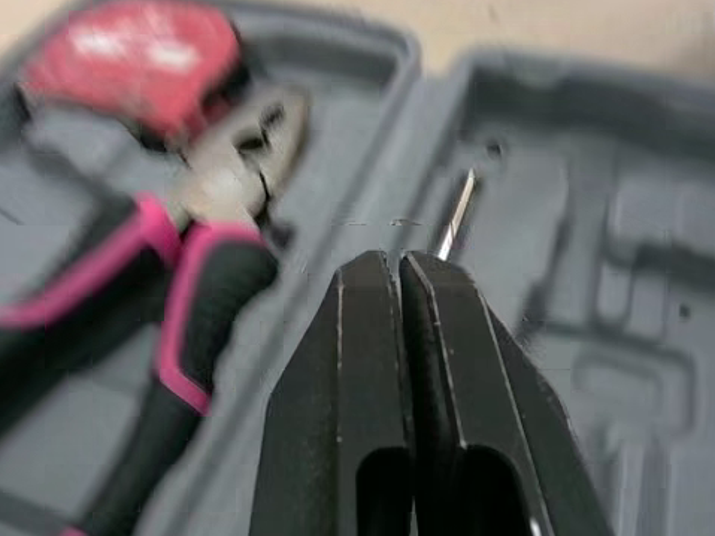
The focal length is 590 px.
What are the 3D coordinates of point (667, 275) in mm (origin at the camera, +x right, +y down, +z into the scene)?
(69, 2, 127)

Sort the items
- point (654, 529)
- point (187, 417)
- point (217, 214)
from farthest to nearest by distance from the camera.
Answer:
point (217, 214) → point (187, 417) → point (654, 529)

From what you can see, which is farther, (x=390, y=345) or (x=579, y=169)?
(x=579, y=169)

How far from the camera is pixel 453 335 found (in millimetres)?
69

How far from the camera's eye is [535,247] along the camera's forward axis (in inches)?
5.21

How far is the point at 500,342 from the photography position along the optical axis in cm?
7.0

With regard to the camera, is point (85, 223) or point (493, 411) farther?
point (85, 223)

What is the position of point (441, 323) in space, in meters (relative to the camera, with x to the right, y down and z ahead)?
(0.010, 0.007, 0.071)

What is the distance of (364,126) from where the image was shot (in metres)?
0.17

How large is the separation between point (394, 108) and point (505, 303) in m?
0.07

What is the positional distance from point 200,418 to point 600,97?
0.13 meters

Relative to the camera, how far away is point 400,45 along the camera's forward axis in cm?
18.4

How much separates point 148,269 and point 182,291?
0.01 meters

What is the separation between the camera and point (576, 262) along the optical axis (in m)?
0.13

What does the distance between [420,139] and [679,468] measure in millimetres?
98

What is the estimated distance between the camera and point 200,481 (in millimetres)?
101

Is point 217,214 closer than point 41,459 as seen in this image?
No

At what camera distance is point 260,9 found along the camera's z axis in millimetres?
195

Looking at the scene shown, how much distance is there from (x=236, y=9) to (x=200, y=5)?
0.01 meters

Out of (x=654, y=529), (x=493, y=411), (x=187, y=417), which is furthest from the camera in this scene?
(x=187, y=417)

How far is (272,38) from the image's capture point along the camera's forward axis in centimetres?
19.5

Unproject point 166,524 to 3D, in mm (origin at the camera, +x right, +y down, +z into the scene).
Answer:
(-32, 43, 97)

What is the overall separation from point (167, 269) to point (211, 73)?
0.07 metres
